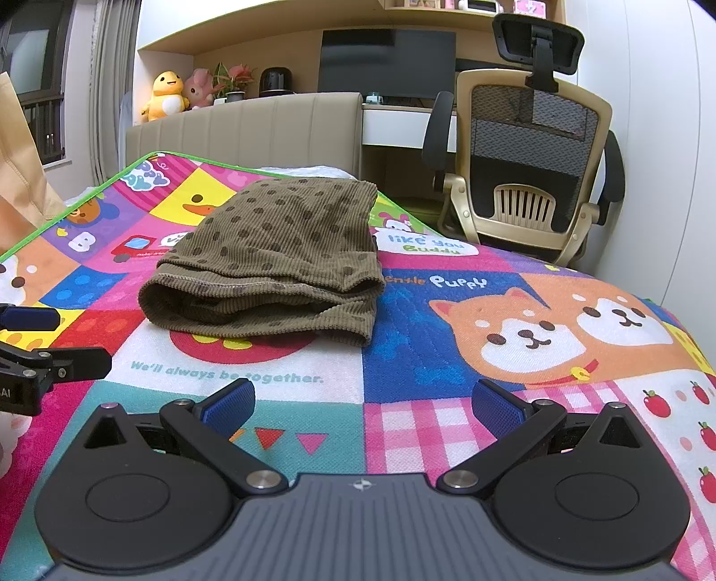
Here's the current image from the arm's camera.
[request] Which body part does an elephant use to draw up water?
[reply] Its trunk.
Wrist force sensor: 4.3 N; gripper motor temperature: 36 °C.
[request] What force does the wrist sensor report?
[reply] The wrist sensor reports a force of 4.3 N.
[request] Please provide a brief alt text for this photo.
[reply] An open robotic gripper faces a crumpled item of fabric on a brightly coloured bed in a furnished room.
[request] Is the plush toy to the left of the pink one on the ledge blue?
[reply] No, it is yellow.
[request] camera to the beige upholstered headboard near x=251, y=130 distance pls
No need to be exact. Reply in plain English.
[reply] I'd estimate 127 cm.
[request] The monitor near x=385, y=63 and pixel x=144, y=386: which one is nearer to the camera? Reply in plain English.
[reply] Pixel x=144, y=386 is nearer the lens.
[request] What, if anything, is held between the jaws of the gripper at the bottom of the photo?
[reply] The gripper is not holding anything.
